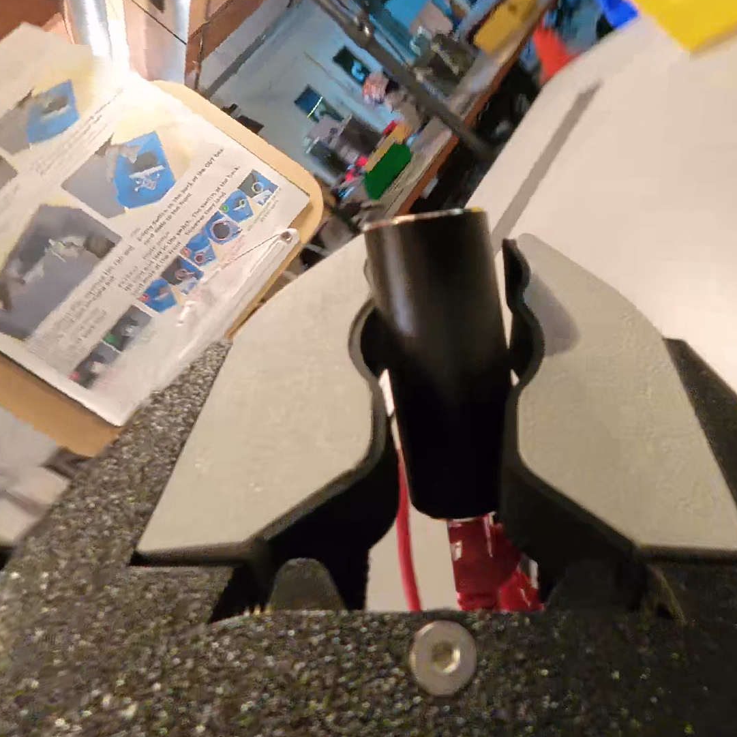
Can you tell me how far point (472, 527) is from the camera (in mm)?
111

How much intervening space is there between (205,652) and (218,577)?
0.034 feet

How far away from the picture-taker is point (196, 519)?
73 millimetres

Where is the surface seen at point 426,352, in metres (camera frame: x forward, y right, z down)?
(0.092, 0.011, -0.003)

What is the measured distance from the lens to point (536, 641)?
54mm

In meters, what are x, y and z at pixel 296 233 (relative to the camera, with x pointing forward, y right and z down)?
(0.569, -0.069, -0.144)

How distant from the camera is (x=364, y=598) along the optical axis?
0.347 metres

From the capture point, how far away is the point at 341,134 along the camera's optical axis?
12.866 ft

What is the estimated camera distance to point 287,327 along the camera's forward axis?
9.9cm

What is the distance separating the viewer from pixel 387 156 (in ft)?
7.470

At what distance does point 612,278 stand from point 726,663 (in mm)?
317

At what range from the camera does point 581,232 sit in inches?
15.75

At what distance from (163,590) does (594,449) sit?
0.175ft
